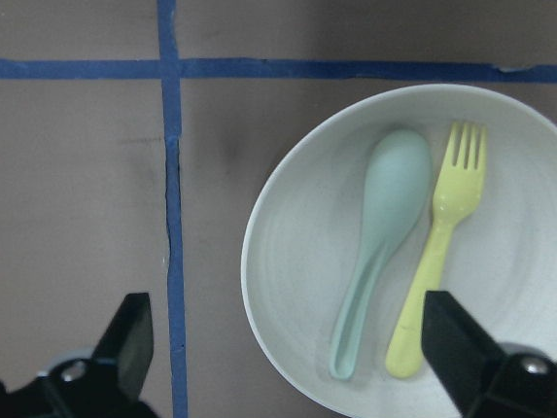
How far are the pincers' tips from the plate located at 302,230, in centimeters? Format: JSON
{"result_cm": 11.2}

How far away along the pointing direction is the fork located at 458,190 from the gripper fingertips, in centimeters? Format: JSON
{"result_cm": 9.3}

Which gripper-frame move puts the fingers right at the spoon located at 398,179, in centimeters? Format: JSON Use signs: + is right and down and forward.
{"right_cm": 6.3, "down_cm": -2.8, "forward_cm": 9.1}

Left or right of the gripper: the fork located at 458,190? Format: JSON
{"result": "right"}

